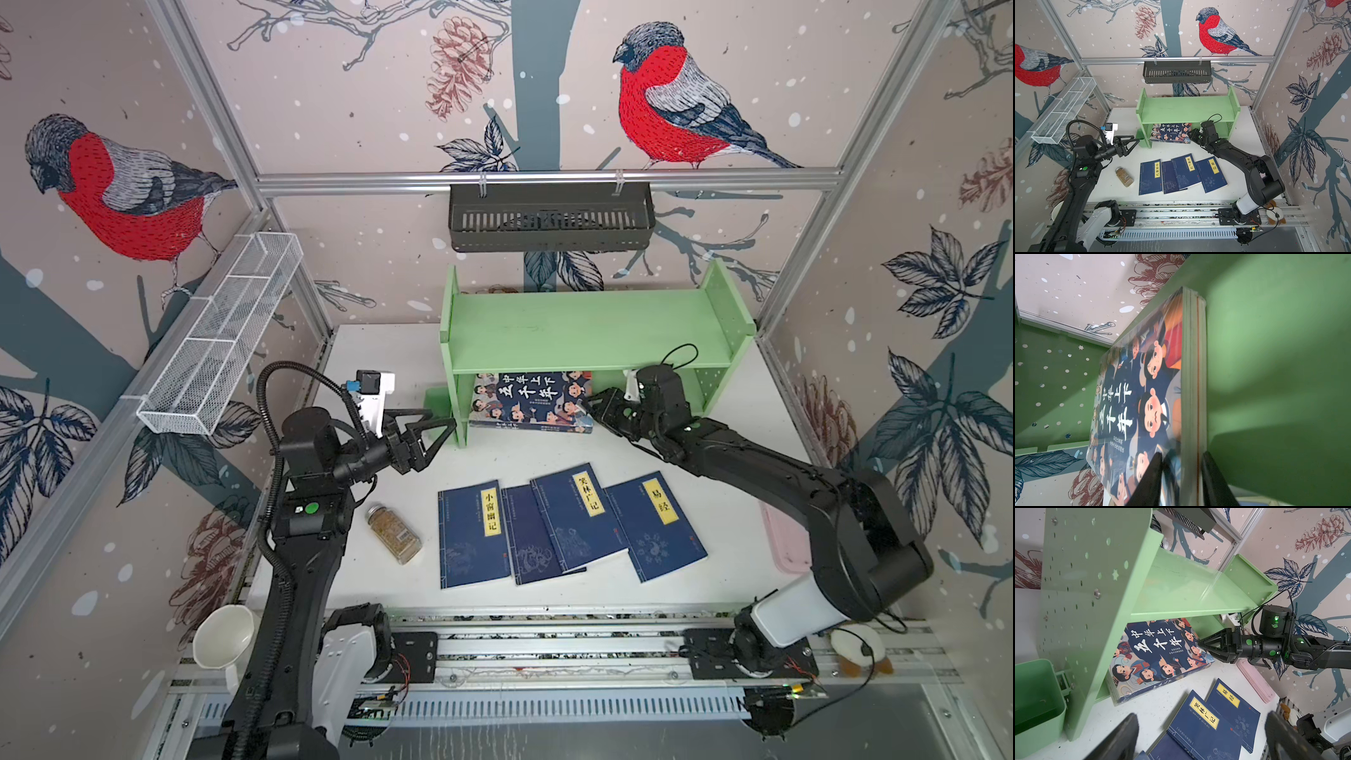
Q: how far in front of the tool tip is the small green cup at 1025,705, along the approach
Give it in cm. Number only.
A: 11.2
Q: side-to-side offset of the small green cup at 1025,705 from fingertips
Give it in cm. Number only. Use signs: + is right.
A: -28.3
